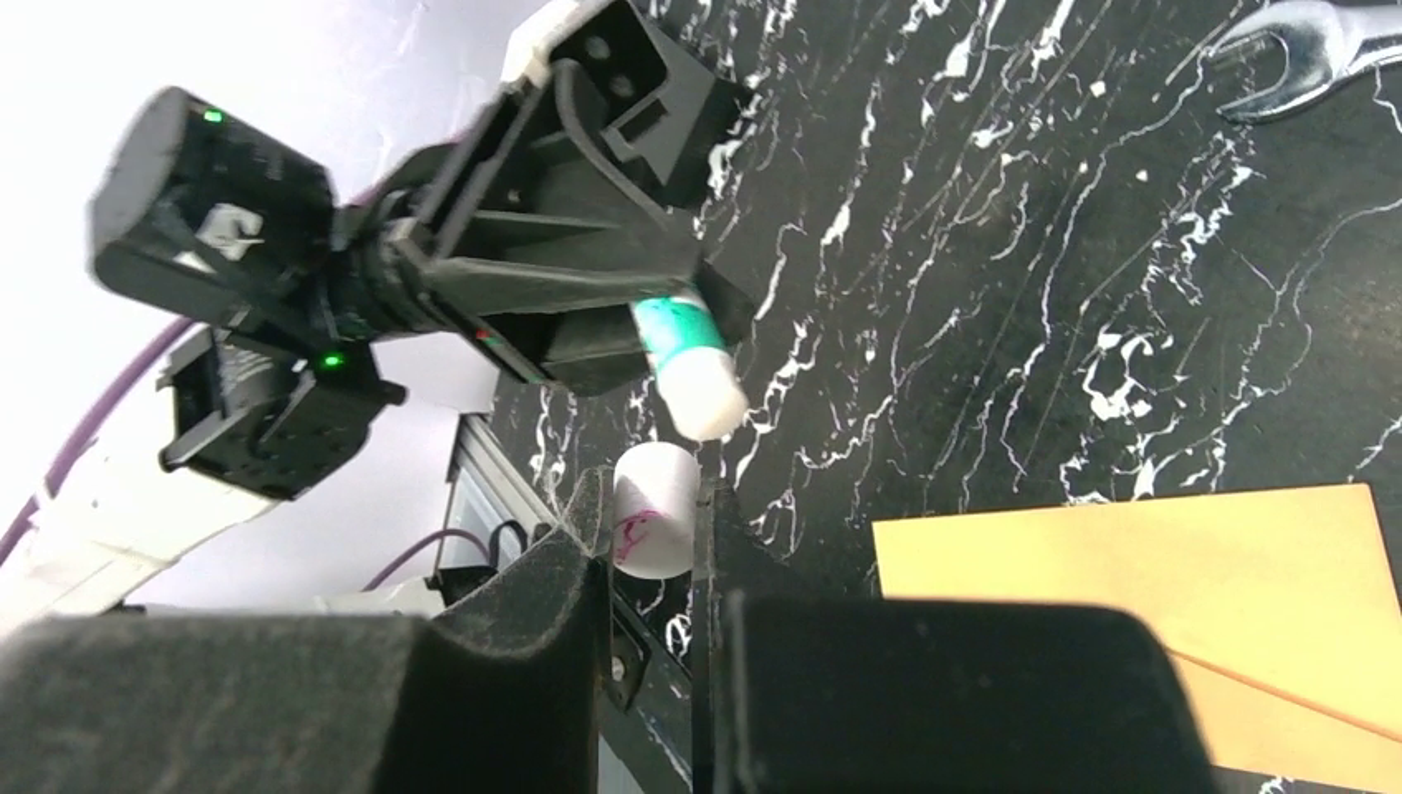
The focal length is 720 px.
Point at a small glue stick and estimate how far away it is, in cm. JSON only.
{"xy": [688, 359], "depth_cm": 17.5}
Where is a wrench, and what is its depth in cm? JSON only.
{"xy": [1341, 42], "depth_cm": 26.5}
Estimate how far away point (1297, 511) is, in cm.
27.4
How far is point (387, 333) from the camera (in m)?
0.29
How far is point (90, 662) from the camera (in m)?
0.03
